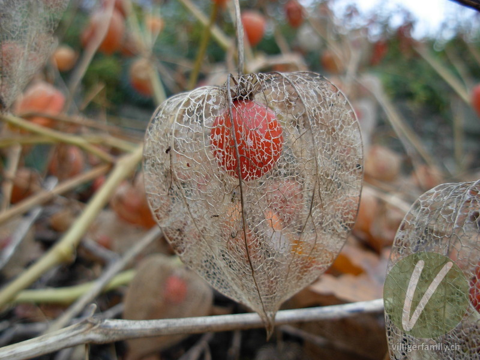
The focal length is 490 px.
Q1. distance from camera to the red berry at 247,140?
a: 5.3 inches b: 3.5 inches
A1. b

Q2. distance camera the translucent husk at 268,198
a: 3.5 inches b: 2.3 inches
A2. a

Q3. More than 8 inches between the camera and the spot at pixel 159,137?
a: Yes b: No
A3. b

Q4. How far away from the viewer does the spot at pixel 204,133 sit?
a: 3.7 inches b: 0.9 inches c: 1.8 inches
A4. a

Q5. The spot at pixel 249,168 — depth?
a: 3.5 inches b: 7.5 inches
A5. a

